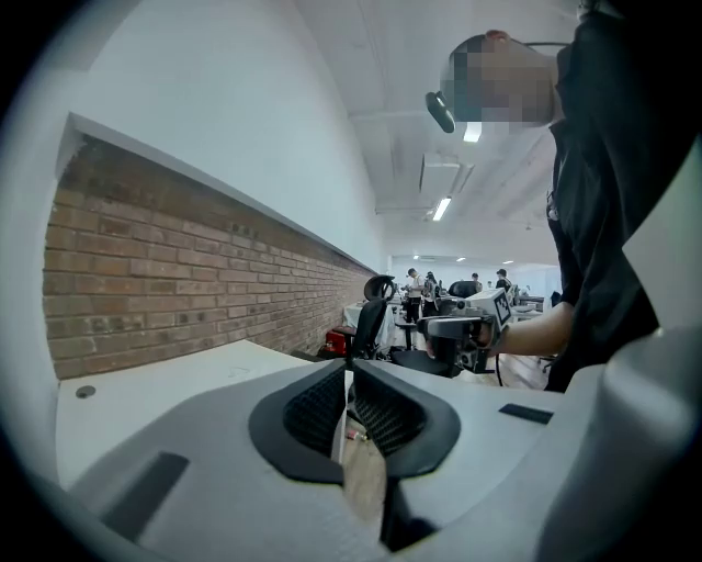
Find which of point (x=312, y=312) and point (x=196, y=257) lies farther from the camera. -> point (x=312, y=312)
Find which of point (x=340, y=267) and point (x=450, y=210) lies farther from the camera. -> point (x=450, y=210)
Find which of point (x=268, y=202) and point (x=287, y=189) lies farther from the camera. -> point (x=287, y=189)
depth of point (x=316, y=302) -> about 1.53 metres
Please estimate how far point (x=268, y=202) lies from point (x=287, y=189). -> about 0.19 metres
